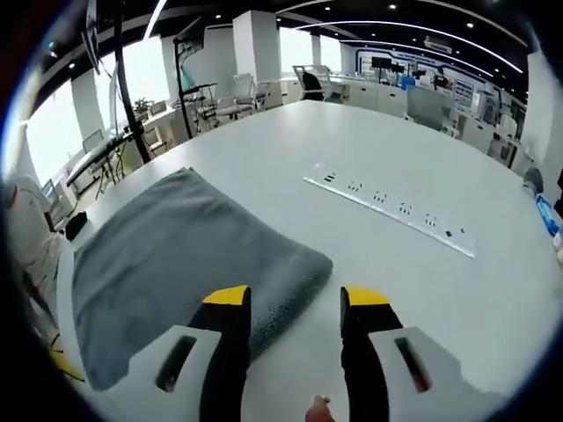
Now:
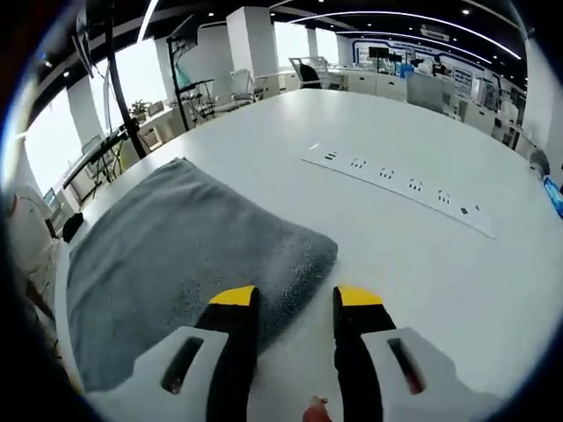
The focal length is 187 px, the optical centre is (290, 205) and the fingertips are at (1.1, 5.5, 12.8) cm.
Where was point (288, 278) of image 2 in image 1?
[288, 289]
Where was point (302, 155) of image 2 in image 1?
[303, 174]
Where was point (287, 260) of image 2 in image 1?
[288, 273]
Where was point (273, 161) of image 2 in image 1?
[276, 179]
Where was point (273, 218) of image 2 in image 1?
[278, 236]
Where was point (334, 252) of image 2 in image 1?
[330, 268]
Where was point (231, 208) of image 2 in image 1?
[240, 225]
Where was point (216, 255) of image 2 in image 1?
[225, 268]
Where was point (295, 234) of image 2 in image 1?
[297, 251]
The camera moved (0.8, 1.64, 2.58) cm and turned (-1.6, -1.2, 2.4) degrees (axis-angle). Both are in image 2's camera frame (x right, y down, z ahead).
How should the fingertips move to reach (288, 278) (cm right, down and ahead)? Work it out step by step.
Same point in image 1: (288, 289)
Lens distortion: small
Without the rotation = (288, 289) rotated by (1.6, 1.2, -2.4) degrees = (295, 283)
Parallax in x = 295 - 288 = 7 px, too small to triangulate
Depth by eye ~ 12.9 cm
Right of the camera ~ -0.2 cm
Down from the camera ~ 5.3 cm
From the fingertips = (right, down, depth) - fingertips = (-0.2, 5.3, 12.9) - (1.1, 5.5, 12.8) = (-1.3, -0.2, 0.1) cm
Is that point where the fingertips would close? yes
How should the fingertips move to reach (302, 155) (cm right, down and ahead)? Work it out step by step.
Same point in image 1: (303, 174)
Lens distortion: too large to triangulate
Depth by eye ~ 27.5 cm
Right of the camera ~ 1.7 cm
Down from the camera ~ -7.6 cm
From the fingertips = (right, down, depth) - fingertips = (1.7, -7.6, 27.5) - (1.1, 5.5, 12.8) = (0.6, -13.1, 14.7) cm
Is that point where the fingertips would close? no
